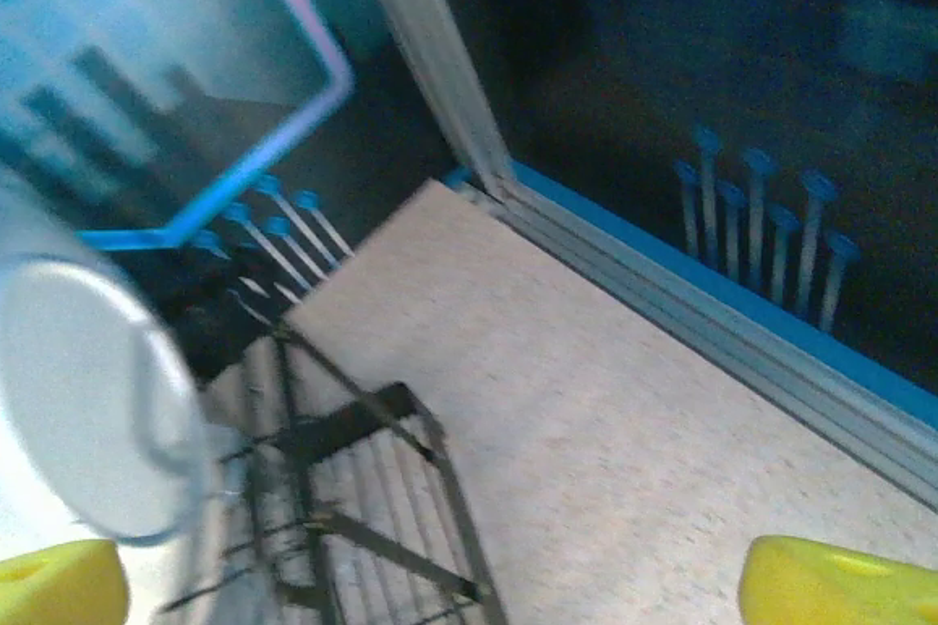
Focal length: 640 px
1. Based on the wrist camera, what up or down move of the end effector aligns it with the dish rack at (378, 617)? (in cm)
Down: 29.3 centimeters
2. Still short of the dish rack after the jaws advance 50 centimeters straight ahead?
No
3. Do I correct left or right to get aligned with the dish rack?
Left
